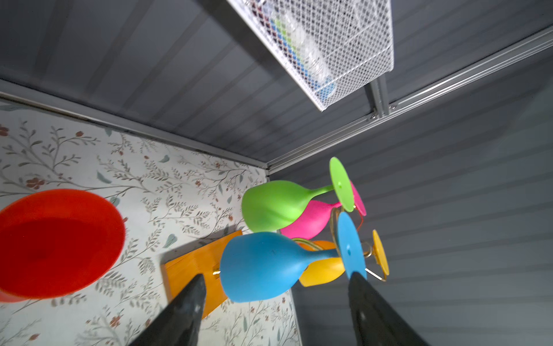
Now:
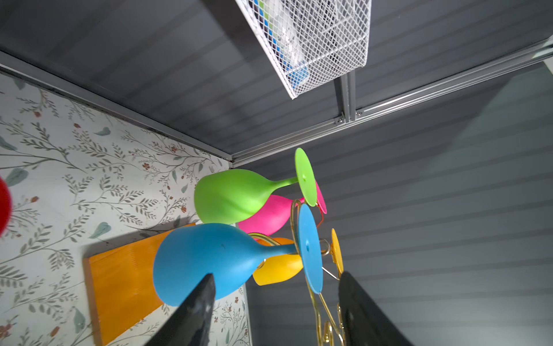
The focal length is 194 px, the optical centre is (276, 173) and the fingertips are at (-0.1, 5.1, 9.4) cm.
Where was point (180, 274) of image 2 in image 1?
[241, 277]
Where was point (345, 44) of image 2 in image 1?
[370, 56]
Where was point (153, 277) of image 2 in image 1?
[220, 279]
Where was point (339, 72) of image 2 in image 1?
[366, 80]
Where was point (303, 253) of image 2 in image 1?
[345, 257]
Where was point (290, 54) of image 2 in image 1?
[316, 73]
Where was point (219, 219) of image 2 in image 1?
[264, 228]
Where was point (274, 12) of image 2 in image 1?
[299, 42]
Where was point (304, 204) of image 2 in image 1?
[342, 212]
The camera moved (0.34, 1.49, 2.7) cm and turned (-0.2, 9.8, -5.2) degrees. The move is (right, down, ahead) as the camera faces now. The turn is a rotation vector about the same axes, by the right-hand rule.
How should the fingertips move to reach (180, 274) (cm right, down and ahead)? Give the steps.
Same point in image 1: (241, 277)
Lens distortion: small, but non-square pixels can throw off triangulation
Depth ≈ 19.9 cm
Right of the camera ≈ -9.9 cm
Down from the camera ≈ 9.7 cm
Offset = (right, down, depth) - fingertips = (-9.9, 9.7, 19.9) - (-0.1, 5.1, 9.4) = (-9.8, 4.6, 10.5) cm
Would closing now pinch that exact spot? no
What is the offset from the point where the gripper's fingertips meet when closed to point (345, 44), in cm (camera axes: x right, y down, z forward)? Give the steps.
Same point in image 1: (370, 56)
Lens distortion: small
Corrected for the turn = (370, 56) rotated by (0.2, -9.8, 5.2) degrees = (341, 70)
Shift in y = 70 - 44 = 26 px
Pixels from centre = 70 - 173 = -103 px
Depth = (focal length × move down - pixels from centre × move ahead) / shift = (194 × 1.49 - (-103) × 2.7) / 26 = (289.06 - (-278.1)) / 26 = 567.16 / 26 = 21.8 cm
Right of the camera ≈ 7.7 cm
Down from the camera ≈ -13.5 cm
Offset = (right, down, depth) - fingertips = (7.7, -13.5, 21.8) - (-0.1, 5.1, 9.4) = (7.8, -18.6, 12.4) cm
Would closing now pinch that exact spot? no
